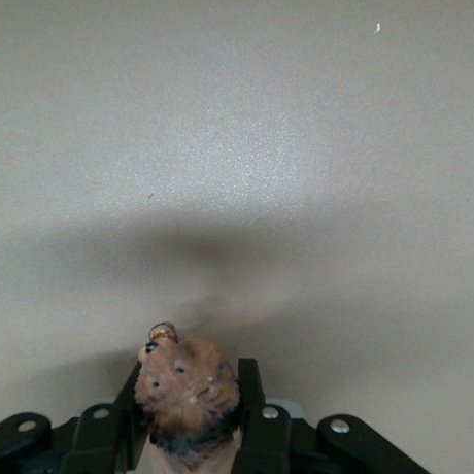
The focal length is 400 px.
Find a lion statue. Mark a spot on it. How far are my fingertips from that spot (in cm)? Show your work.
Where the fingertips would meet: pixel (195, 382), depth ≈ 16.4 cm
Lion statue: pixel (190, 380), depth ≈ 12.5 cm
Forward = object depth - fingertip depth = 12.5 - 16.4 = -3.9 cm
Right of the fingertips ≈ 0.1 cm
Down from the fingertips ≈ -1.5 cm
Total distance = sqrt(forward^2 + right^2 + down^2) = sqrt((-3.9)^2 + 0.1^2 + (-1.5)^2) = 4.2 cm
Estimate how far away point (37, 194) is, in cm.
17.3
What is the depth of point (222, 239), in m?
0.176
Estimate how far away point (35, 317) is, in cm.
17.5
